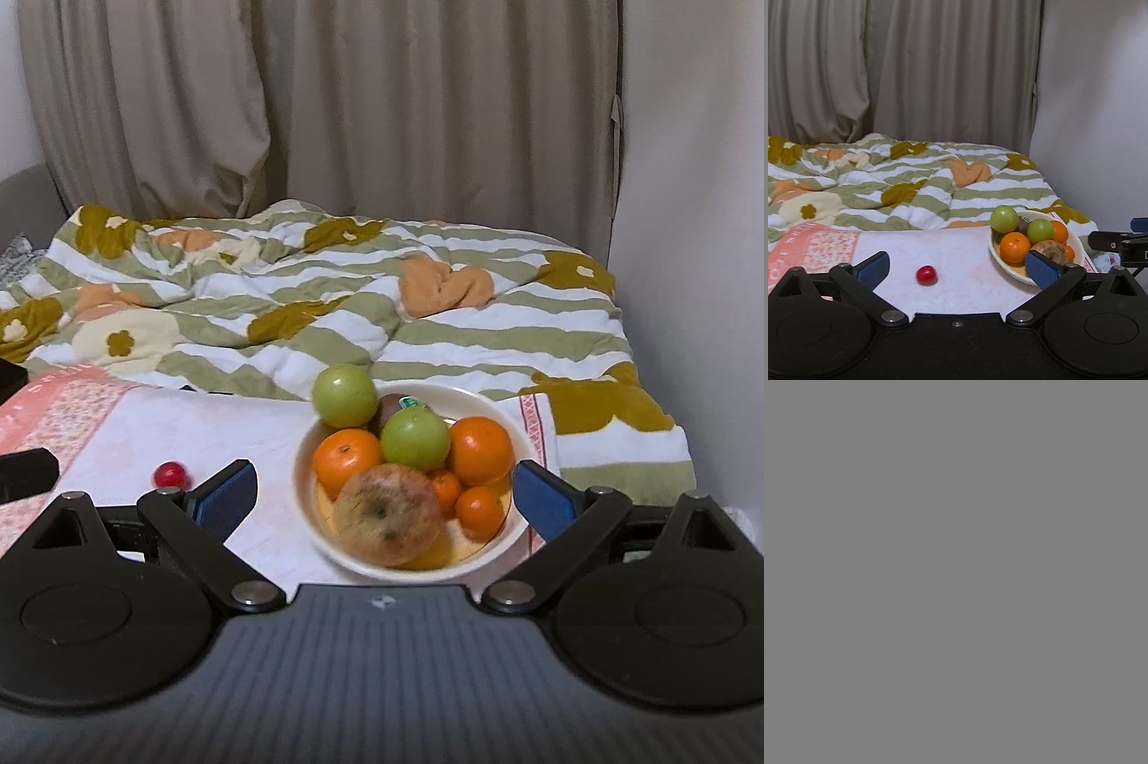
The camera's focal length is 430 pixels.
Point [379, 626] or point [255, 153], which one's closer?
Point [379, 626].
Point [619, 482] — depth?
47.3 cm.
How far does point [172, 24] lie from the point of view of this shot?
94.7 cm.
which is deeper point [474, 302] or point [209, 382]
Point [474, 302].
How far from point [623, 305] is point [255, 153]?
120.6 cm.
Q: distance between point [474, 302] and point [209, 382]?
56.1 cm.
